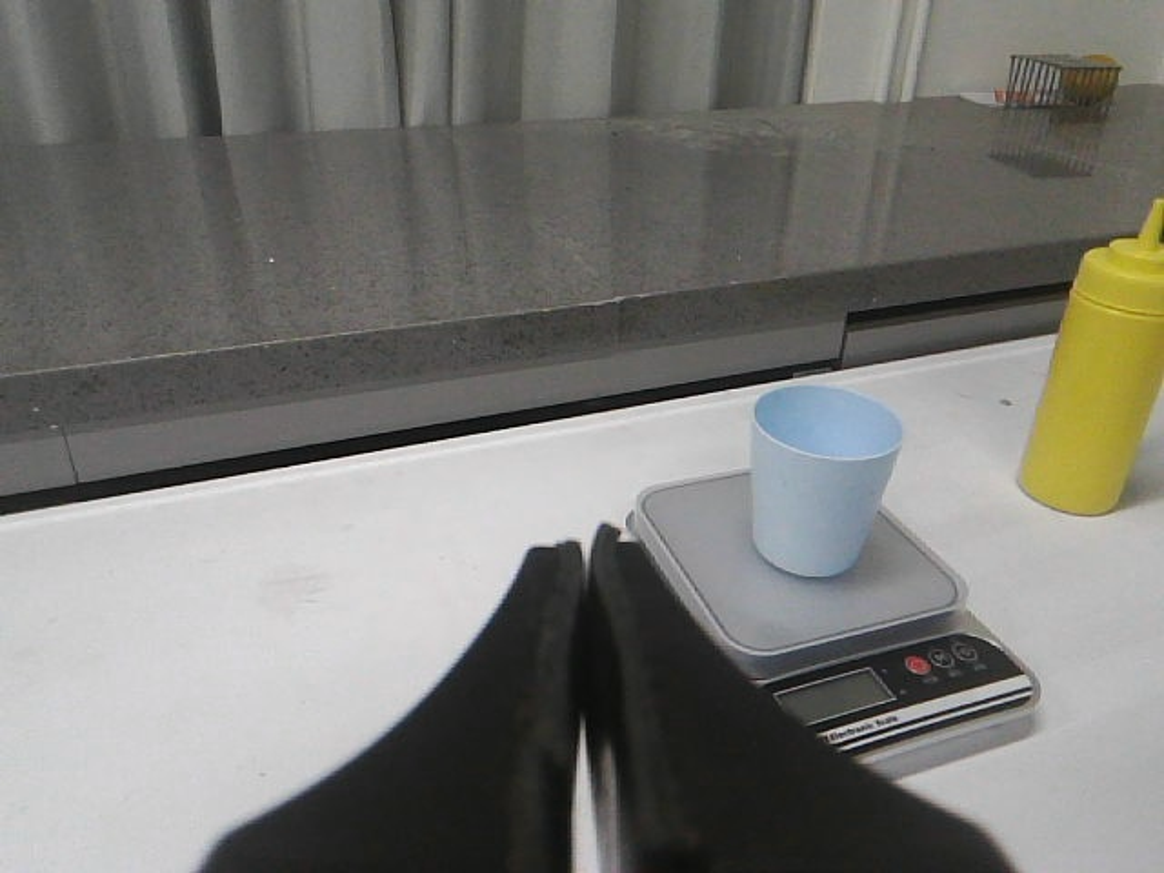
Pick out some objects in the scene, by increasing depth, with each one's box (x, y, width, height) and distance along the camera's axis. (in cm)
light blue cup: [751, 384, 151, 193]; 42.3 cm
digital kitchen scale: [629, 473, 410, 304]; 44.7 cm
yellow squeeze bottle: [1018, 198, 146, 317]; 53.4 cm
black wire basket: [998, 55, 124, 56]; 132.6 cm

